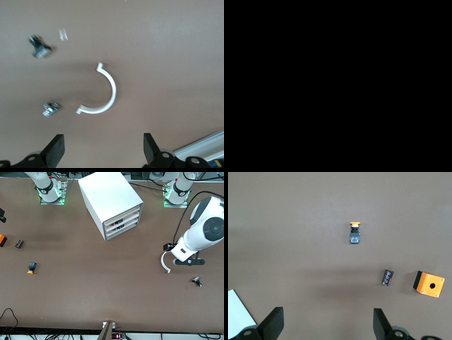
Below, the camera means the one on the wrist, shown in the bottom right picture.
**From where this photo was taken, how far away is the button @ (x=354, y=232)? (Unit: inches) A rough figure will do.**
Approximately 23 in.

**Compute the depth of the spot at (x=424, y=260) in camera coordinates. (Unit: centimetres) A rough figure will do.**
That's 62 cm.

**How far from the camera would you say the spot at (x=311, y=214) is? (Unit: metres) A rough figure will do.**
0.60 m.

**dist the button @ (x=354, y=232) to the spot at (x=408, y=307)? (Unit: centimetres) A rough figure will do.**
Roughly 39 cm in a straight line.

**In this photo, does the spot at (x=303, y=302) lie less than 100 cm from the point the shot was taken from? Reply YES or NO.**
YES

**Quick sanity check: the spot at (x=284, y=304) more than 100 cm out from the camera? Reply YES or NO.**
NO

